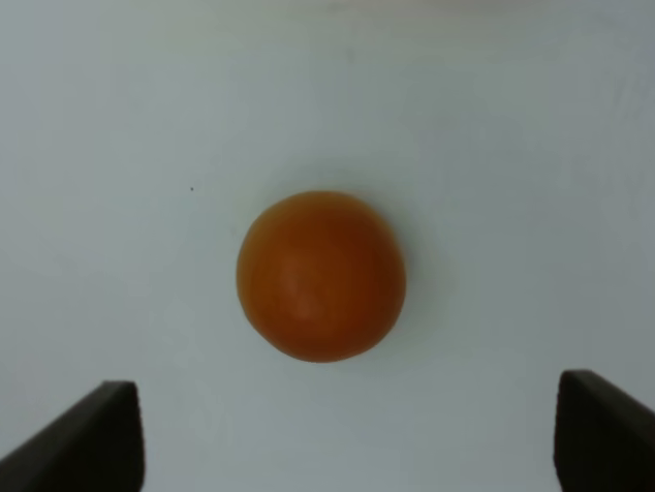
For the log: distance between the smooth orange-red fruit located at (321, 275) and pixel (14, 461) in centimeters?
14.4 centimeters.
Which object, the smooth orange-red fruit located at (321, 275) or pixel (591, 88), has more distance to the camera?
Pixel (591, 88).
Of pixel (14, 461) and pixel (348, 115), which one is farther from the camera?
Pixel (348, 115).
